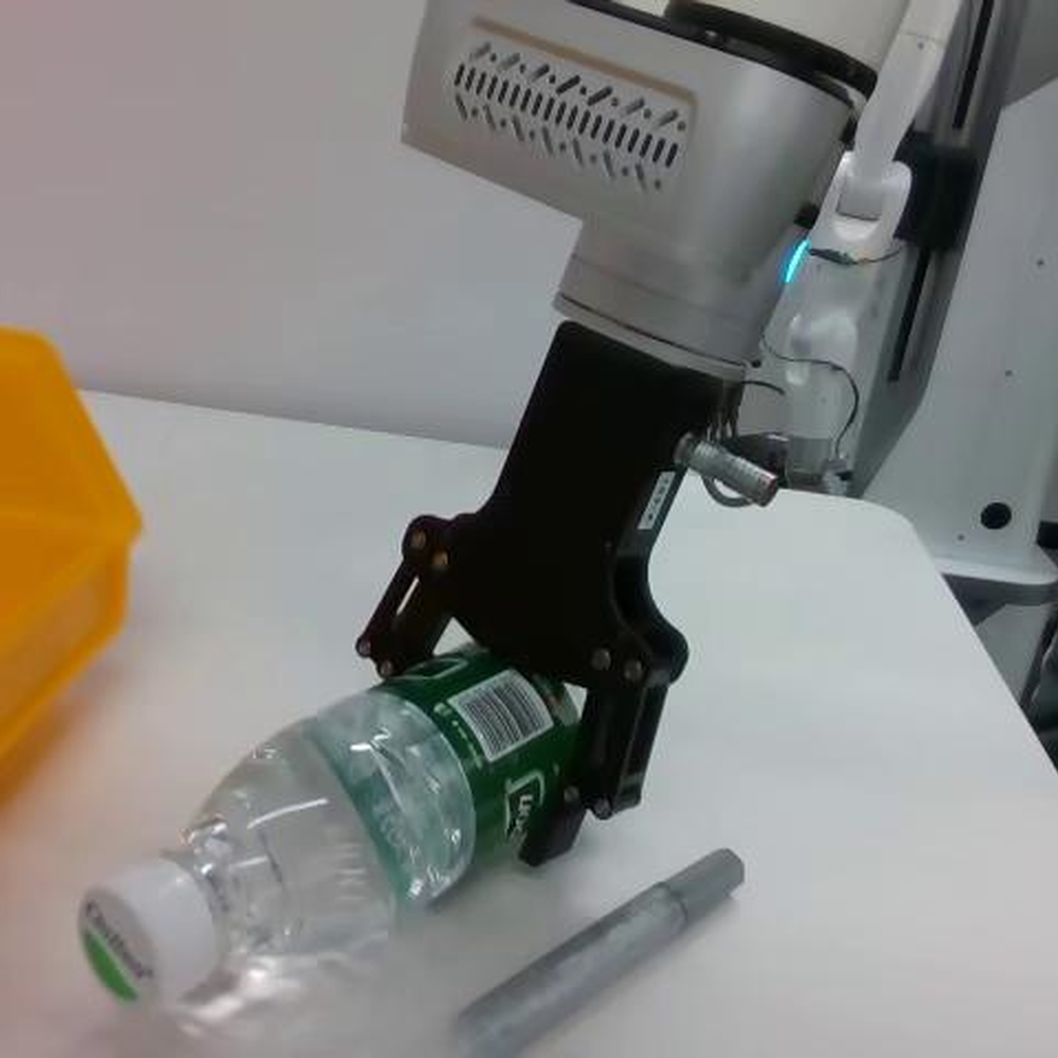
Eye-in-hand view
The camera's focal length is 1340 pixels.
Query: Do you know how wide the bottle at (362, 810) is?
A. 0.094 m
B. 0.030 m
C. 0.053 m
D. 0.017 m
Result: C. 0.053 m
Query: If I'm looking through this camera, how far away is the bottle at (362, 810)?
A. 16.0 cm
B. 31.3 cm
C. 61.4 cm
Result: B. 31.3 cm
